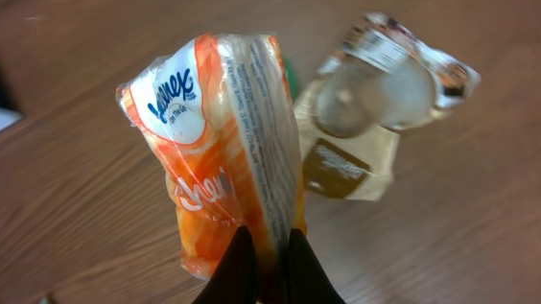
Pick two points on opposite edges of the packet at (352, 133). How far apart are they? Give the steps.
Actual size ≈ 20.4 cm
Edge pixels: (310, 188), (424, 44)
Apparent size = √((424 - 310)² + (188 - 44)²) = 184 px
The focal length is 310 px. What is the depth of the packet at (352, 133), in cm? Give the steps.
Depth = focal length · actual size / apparent size = 310 · 20.4 / 184 = 34.4 cm
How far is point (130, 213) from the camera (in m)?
0.413
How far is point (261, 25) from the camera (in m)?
0.398
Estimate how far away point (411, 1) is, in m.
0.382
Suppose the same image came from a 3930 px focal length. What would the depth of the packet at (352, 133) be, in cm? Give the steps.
Depth = focal length · actual size / apparent size = 3930 · 20.4 / 184 = 435.7 cm
